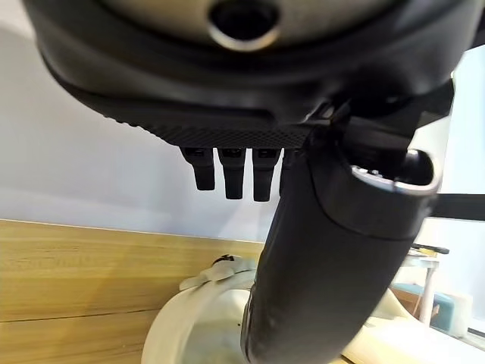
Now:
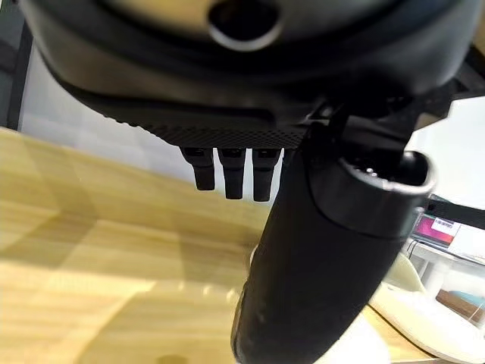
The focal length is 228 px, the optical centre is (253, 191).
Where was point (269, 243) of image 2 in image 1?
on the gripper
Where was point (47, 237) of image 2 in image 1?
out of view
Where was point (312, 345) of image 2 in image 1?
on the gripper
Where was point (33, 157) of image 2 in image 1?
out of view
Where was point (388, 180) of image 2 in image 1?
on the gripper
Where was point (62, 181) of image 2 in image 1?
out of view
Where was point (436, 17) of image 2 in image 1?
on the gripper
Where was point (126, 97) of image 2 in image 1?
on the gripper
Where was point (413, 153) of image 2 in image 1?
on the gripper
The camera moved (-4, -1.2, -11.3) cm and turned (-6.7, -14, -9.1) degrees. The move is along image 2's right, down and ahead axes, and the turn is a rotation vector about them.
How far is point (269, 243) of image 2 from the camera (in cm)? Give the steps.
Match in image 1: it moves with the camera, so can't triangulate
Estimated depth ~ 7.0 cm
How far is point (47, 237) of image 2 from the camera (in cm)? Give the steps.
Match in image 1: out of view, so can't triangulate
Estimated depth ~ 21.0 cm
